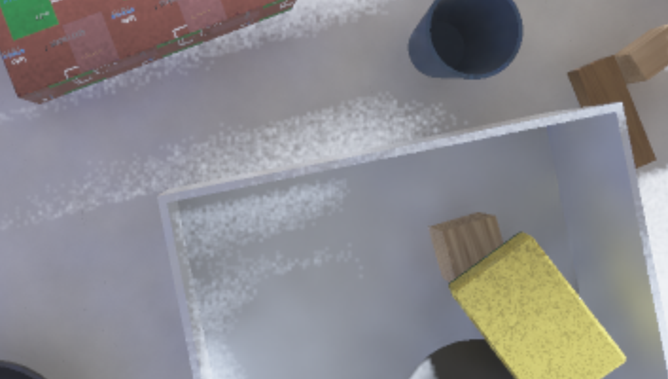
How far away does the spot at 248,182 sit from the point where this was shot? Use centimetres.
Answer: The depth of the spot at 248,182 is 51.8cm.
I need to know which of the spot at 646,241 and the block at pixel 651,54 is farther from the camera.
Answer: Of the spot at 646,241 and the block at pixel 651,54, the one with the larger depth is the block at pixel 651,54.
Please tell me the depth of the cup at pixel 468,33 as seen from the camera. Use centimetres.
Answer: The cup at pixel 468,33 is at a depth of 63.9cm.
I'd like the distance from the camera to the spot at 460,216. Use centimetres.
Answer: The spot at 460,216 is at a depth of 65.8cm.
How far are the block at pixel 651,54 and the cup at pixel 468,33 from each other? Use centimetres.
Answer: Taking depth into account, the block at pixel 651,54 and the cup at pixel 468,33 are 13.6cm apart.
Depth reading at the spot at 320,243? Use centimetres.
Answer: The spot at 320,243 sits 64.4cm from the camera.
